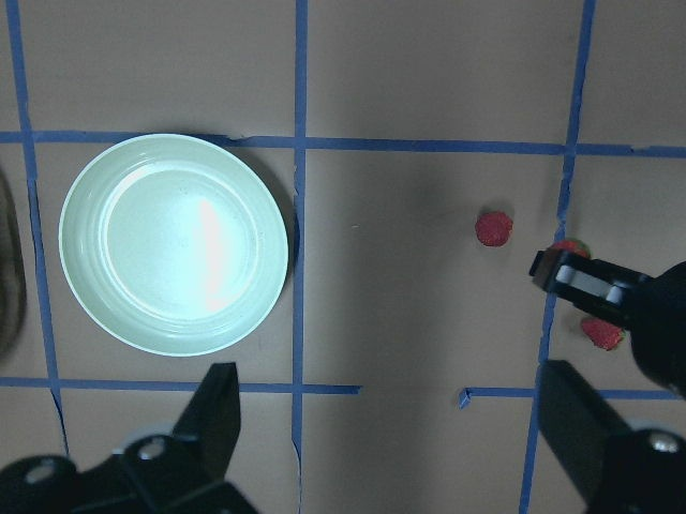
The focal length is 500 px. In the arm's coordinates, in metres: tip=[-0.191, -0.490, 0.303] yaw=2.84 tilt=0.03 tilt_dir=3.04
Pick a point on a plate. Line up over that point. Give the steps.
Plate: pixel (175, 245)
Where the gripper would land: (362, 231)
Error right in the image ≈ -0.168 m
Error up in the image ≈ -0.009 m
Image right, in the arm's axes = (cos(yaw), sin(yaw)) = (cos(2.84), sin(2.84)) = (-0.955, 0.297)
Image up, in the arm's axes = (-sin(yaw), cos(yaw)) = (-0.297, -0.955)
Move = error right * image right + error up * image up = -0.168 * (-0.955, 0.297) + (-0.009) * (-0.297, -0.955) = (0.163, -0.041) m
Goal = tip + move = (-0.191, -0.490) + (0.163, -0.041) = (-0.028, -0.531) m
Length of the move = sqrt(0.163^2 + (-0.041)^2) = 0.168 m
Lined up before the move (within 0.02 m)? 0.168 >= 0.02, so no
